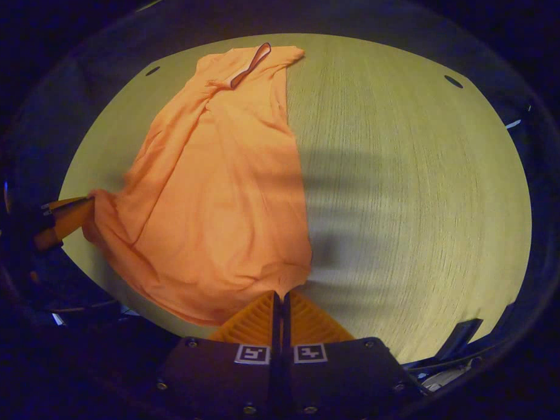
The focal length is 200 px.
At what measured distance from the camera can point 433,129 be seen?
0.197 m

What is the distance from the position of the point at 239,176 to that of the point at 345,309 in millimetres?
196

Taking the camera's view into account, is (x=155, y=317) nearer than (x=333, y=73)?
Yes

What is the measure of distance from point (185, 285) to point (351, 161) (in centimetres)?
24.4

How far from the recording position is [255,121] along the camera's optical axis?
22.3cm

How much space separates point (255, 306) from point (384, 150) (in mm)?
228

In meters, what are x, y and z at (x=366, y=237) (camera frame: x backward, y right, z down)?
(-0.180, 0.087, 0.032)

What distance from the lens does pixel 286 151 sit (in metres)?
0.210

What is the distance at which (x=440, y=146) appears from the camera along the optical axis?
189mm

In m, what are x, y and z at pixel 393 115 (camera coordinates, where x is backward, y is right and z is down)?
(-0.211, 0.160, -0.153)

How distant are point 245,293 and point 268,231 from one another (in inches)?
2.89

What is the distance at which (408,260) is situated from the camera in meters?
0.166

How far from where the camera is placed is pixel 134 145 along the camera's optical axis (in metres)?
0.246

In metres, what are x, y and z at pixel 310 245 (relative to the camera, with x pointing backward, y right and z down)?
(-0.186, 0.030, 0.039)

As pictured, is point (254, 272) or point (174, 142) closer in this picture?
point (254, 272)

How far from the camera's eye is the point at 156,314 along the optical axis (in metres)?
0.188

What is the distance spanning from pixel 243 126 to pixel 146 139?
162mm

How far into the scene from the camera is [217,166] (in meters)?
0.214

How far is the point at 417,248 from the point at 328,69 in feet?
1.137

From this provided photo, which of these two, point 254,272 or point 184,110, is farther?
point 184,110

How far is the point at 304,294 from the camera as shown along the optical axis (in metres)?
0.175
